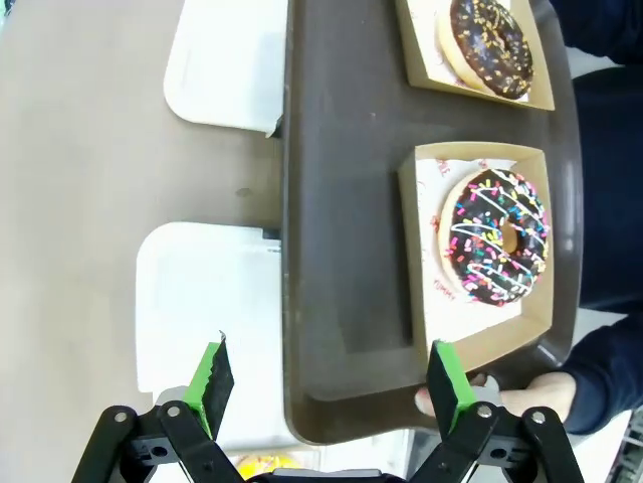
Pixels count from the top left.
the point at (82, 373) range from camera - 33 centimeters
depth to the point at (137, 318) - 33 centimeters
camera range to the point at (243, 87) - 38 centimeters
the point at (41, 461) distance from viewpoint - 30 centimeters
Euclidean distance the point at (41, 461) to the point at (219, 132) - 47 centimeters
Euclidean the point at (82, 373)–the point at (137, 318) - 11 centimeters
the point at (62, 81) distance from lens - 31 centimeters
